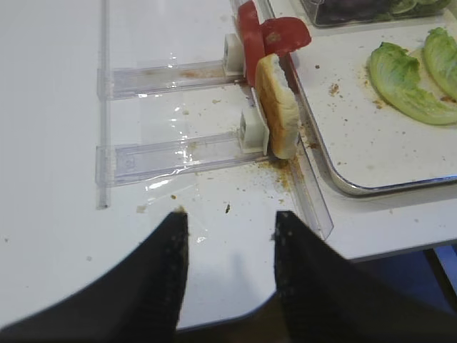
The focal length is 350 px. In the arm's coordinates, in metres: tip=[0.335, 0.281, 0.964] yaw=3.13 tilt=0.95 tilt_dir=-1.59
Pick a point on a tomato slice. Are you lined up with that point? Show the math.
Tomato slice: pixel (286, 35)
Going straight down, the gripper lands at: (227, 314)
Gap right in the picture ≈ 0.059 m
Gap up in the picture ≈ 0.244 m
Picture right, in the arm's axes = (cos(yaw), sin(yaw)) = (cos(3.13), sin(3.13)) = (-1.000, 0.012)
Picture up, in the arm's axes = (-sin(yaw), cos(yaw)) = (-0.012, -1.000)
Move = gap right * picture right + gap up * picture up = 0.059 * (-1.000, 0.012) + 0.244 * (-0.012, -1.000) = (-0.062, -0.243) m
New position = tip + move = (0.335, 0.281) + (-0.062, -0.243) = (0.273, 0.038) m
Length of the move = sqrt((-0.062)^2 + (-0.243)^2) = 0.251 m
Lined up (within 0.02 m)? 0.251 >= 0.02, so no
